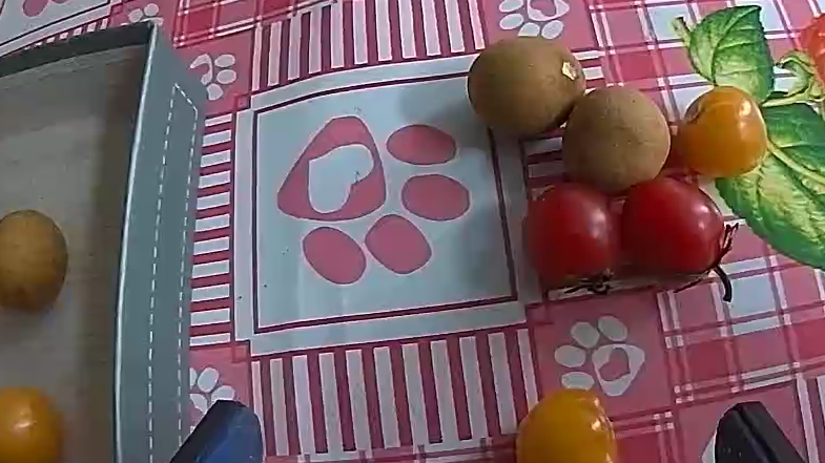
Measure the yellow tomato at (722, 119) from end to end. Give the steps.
Actual size ≈ 2.1 cm
Opposite edges: (722, 86), (722, 179)
Size in pixels = 179 - 86 = 93 px
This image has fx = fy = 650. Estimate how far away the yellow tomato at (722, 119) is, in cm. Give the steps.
Depth = focal length * actual size / size in pixels = 650 * 2.1 / 93 = 14.7 cm
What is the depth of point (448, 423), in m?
0.140
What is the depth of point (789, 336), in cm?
13.9
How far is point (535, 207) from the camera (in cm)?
13.9
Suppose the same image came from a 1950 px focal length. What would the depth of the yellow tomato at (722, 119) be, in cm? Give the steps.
Depth = focal length * actual size / size in pixels = 1950 * 2.1 / 93 = 44.0 cm
